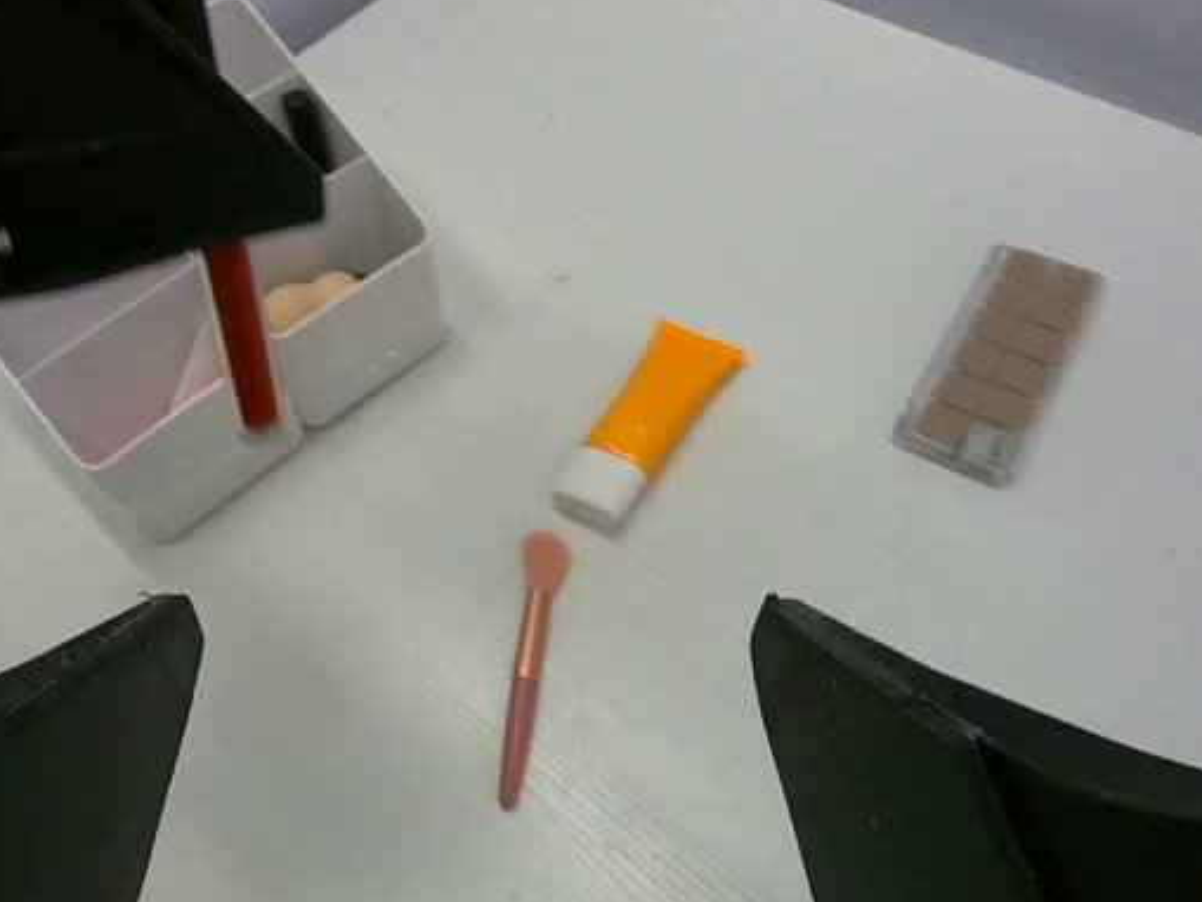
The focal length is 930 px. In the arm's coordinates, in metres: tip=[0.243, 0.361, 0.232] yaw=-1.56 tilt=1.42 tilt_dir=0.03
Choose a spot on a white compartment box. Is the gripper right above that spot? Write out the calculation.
White compartment box: at (116, 371)
Going straight down, the gripper lands at: (558, 875)
Gap right in the image ~ -0.189 m
Gap up in the image ~ 0.211 m
Image right, in the arm's axes = (cos(yaw), sin(yaw)) = (cos(-1.56), sin(-1.56)) = (0.011, -1.000)
Image up, in the arm's axes = (-sin(yaw), cos(yaw)) = (1.000, 0.011)
Move = gap right * image right + gap up * image up = -0.189 * (0.011, -1.000) + 0.211 * (1.000, 0.011) = (0.209, 0.191) m
Target = tip + move = (0.243, 0.361) + (0.209, 0.191) = (0.452, 0.552) m
Distance to move = sqrt(0.209**2 + 0.191**2) = 0.283 m
Lined up (within 0.02 m)? 0.283 >= 0.02, so no
